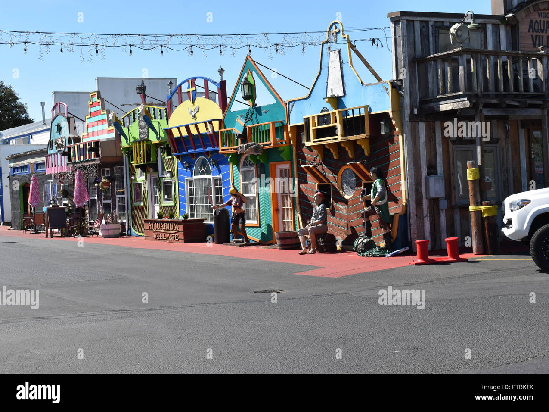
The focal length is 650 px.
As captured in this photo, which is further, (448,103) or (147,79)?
(147,79)

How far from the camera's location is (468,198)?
15.9 meters

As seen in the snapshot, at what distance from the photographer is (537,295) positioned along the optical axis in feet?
29.3

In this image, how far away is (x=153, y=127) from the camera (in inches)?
967

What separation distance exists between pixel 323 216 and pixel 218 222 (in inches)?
209

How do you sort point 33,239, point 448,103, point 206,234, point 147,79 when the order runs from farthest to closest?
point 147,79 > point 33,239 > point 206,234 > point 448,103

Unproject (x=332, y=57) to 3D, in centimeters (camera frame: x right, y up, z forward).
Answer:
(150, 381, 1669)

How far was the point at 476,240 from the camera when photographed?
14.2m

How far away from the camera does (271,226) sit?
19391 millimetres

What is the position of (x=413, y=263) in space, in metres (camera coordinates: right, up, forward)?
(2.87, -1.20, 13.43)

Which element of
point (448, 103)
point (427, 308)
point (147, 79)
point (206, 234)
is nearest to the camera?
point (427, 308)

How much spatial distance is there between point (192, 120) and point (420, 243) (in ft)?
37.2

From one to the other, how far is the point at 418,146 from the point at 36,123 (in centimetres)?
4220

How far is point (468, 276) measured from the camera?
453 inches

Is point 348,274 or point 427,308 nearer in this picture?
point 427,308

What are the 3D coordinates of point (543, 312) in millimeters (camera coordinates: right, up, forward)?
(3241, -1286, 7815)

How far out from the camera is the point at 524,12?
1701cm

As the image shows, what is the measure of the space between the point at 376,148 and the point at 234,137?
5.91m

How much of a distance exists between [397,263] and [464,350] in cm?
755

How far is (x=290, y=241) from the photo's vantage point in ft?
59.1

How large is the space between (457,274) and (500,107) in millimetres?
4819

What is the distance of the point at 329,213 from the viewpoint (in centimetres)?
1744

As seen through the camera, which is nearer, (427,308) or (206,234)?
(427,308)
